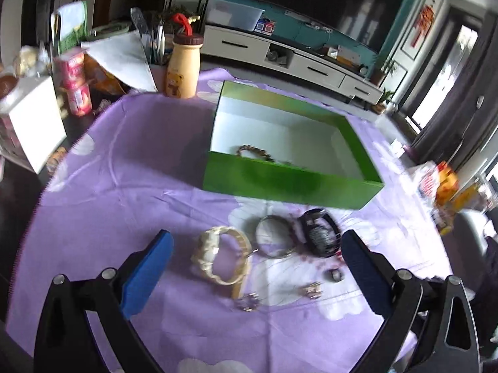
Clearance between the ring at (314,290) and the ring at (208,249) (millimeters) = 73 millimetres
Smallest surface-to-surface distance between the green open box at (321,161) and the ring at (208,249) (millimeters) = 60 millimetres
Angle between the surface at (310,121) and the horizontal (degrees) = 88°
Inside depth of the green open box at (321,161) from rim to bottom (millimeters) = 69 millimetres
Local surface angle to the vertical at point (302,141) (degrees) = 89°
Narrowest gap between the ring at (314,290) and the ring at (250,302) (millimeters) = 56 millimetres
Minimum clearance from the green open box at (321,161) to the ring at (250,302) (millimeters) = 129 millimetres
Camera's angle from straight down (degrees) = 41°
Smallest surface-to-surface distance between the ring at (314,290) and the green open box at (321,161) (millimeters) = 119 millimetres
